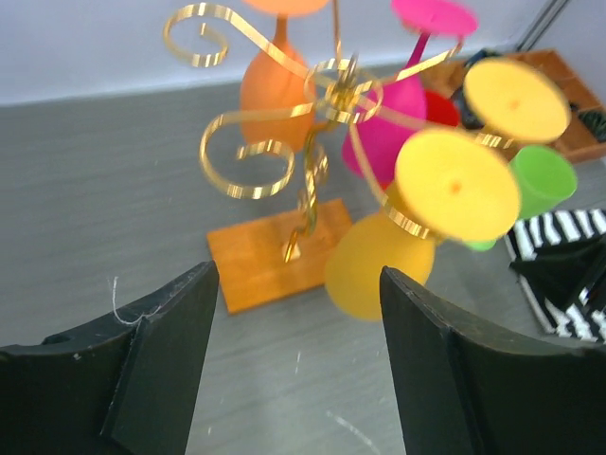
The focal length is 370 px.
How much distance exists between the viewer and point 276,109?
1.140 feet

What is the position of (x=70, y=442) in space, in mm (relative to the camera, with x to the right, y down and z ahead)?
(-39, 36, 61)

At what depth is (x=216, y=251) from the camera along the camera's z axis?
512 millimetres

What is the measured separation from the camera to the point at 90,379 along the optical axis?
0.061 m

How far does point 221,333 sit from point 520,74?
423 millimetres

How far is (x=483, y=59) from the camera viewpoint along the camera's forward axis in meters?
0.725

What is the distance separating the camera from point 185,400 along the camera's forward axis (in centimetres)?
11.0

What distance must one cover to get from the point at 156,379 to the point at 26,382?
0.136 ft

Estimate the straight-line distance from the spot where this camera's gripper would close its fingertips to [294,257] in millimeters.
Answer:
376

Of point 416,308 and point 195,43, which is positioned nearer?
point 416,308

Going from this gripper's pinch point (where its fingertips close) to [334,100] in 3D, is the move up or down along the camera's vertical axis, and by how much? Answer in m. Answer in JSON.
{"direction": "up", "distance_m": 0.108}

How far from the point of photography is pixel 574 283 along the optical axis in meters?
0.402

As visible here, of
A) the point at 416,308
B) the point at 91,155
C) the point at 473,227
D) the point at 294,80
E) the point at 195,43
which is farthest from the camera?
the point at 195,43

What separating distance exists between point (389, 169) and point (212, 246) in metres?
0.262

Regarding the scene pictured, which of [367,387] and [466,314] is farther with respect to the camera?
[367,387]

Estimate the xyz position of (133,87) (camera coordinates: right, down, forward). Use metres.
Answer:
(-0.299, -0.249, 0.647)

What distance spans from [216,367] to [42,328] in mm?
221

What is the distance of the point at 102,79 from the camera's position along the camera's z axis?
626mm

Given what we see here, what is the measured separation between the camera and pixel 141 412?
81 millimetres

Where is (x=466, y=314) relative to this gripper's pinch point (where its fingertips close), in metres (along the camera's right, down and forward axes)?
(0.044, 0.005, -0.054)

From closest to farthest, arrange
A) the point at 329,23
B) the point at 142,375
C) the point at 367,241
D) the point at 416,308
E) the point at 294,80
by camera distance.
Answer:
the point at 142,375, the point at 416,308, the point at 367,241, the point at 294,80, the point at 329,23

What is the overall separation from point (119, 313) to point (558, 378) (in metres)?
0.091

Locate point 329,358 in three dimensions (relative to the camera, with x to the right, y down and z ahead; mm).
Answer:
(34, 170, 488)

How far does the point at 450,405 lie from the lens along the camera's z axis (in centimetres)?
7.9

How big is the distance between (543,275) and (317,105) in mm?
345

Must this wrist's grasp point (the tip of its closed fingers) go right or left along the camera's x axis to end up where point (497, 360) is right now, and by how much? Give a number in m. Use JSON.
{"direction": "right", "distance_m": 0.034}

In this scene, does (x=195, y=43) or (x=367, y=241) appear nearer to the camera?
(x=367, y=241)
